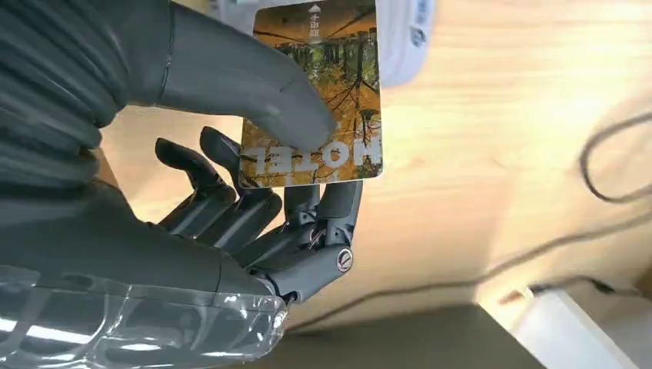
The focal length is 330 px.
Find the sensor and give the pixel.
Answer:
(404, 38)

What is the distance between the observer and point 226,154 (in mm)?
154

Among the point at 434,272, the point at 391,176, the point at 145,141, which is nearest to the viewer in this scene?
the point at 145,141

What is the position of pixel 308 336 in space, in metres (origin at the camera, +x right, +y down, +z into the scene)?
(-0.022, 0.183, 0.407)

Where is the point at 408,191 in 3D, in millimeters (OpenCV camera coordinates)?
(84, 4, 342)

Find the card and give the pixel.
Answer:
(327, 97)

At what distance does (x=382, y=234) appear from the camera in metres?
0.368

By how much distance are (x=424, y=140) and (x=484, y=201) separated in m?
0.131

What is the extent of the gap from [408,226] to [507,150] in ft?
0.430

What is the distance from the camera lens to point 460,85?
0.948 ft

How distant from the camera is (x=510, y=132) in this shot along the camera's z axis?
336mm

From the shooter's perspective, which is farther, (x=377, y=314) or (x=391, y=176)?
(x=377, y=314)

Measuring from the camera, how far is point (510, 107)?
31.7 cm

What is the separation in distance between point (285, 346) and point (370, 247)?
6.10 inches

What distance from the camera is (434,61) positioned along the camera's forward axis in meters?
0.269

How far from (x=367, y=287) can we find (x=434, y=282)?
0.100 m

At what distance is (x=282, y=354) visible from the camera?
37.9cm

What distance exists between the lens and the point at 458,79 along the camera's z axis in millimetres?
285

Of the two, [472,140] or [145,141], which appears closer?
[145,141]
